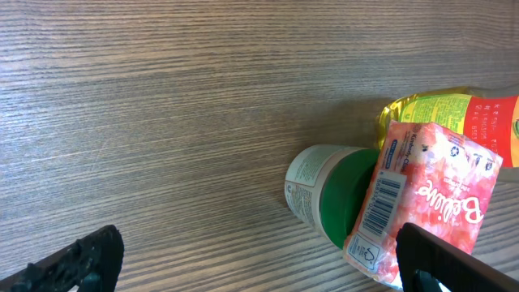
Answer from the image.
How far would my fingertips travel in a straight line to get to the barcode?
The gap from the gripper tips to the barcode is around 6.1 centimeters.

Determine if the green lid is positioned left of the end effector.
nope

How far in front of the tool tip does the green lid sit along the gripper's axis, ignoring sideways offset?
Counting only the direction the gripper points, the green lid is ahead of the jaw tips by 4.7 centimeters.

